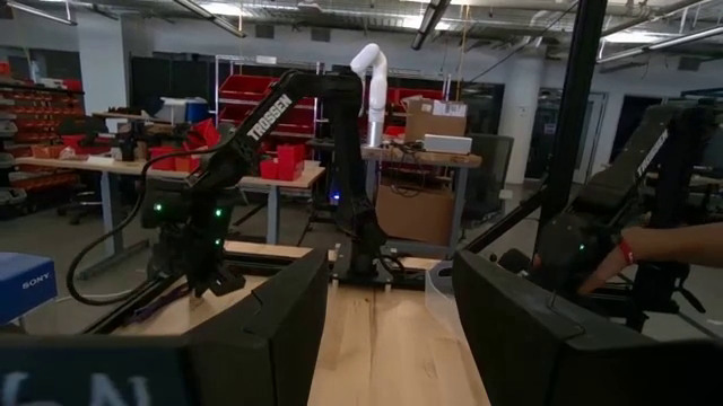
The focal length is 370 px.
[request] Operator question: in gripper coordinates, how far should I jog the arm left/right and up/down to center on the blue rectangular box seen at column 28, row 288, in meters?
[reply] In the end effector's frame, pointing the fingers straight at the blue rectangular box seen at column 28, row 288 calls for a shift of 0.310m to the left and 0.123m down.
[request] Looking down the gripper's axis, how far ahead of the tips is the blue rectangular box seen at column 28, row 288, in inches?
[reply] About 7.1in.
